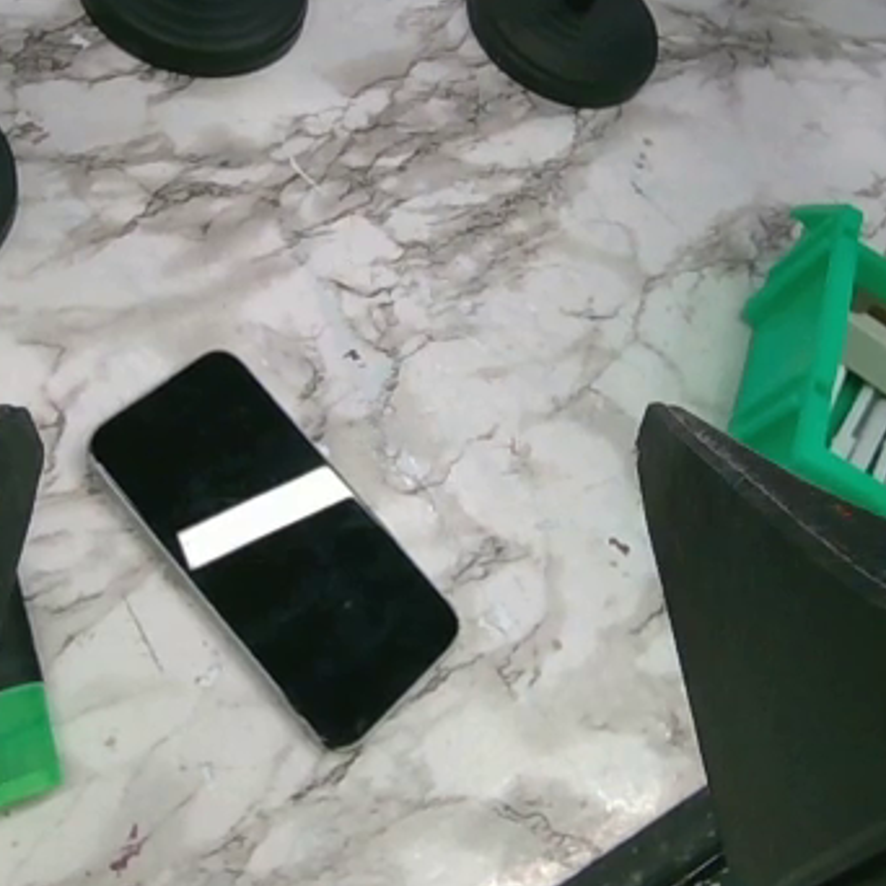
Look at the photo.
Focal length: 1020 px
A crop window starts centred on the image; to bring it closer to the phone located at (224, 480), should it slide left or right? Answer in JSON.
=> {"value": "left"}
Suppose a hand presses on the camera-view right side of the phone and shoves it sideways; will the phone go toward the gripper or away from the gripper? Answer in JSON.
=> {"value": "away from the gripper"}
